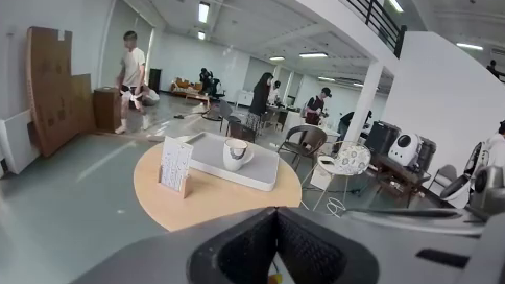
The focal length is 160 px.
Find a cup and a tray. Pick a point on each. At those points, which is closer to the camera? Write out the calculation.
Cup: at (238, 154), depth: about 48.4 cm
Tray: at (256, 174), depth: about 54.2 cm
Compare the depths: 48.4 < 54.2
Closer: cup
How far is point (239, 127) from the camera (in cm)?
244.2
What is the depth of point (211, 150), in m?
0.606
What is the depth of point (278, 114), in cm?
525.3
